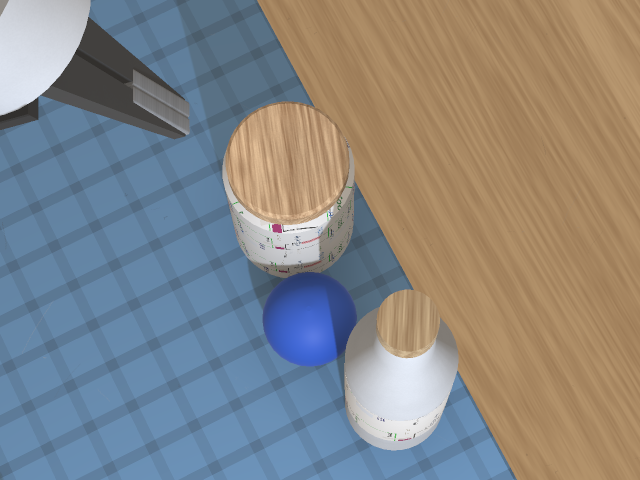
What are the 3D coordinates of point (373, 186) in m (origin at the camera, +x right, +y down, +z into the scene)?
(0.063, -0.063, 1.965)

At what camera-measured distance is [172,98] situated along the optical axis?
72.3 centimetres

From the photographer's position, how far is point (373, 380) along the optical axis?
0.85 meters

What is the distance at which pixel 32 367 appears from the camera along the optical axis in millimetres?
1020

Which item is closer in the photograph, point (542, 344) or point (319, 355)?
point (319, 355)

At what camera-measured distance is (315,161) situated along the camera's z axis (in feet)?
3.00

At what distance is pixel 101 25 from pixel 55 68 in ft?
1.57

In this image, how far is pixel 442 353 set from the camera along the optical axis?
2.790ft

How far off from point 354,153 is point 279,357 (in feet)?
3.20

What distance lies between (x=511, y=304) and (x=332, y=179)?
1043mm

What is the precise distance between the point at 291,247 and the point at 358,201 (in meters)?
0.10

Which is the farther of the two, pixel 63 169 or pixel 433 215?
pixel 433 215

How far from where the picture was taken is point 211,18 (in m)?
1.08

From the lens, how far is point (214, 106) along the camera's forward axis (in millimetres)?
1062

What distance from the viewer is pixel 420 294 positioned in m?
0.79

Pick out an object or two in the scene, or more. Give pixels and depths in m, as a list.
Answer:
- bottle (399,371): 0.831 m
- jar (290,188): 0.910 m

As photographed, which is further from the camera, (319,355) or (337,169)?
(319,355)

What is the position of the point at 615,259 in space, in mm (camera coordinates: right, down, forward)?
(344, 23, 1938)
